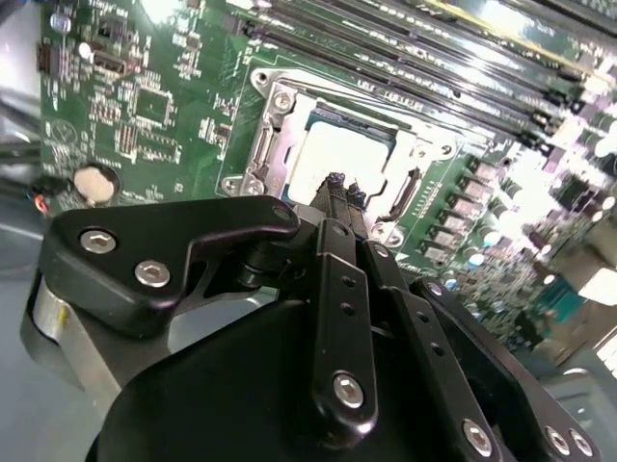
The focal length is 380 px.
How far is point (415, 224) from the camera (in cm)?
20.8
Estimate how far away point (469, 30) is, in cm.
15.8
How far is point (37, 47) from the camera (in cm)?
16.2
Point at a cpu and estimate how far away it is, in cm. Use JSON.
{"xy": [339, 153], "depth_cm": 18.0}
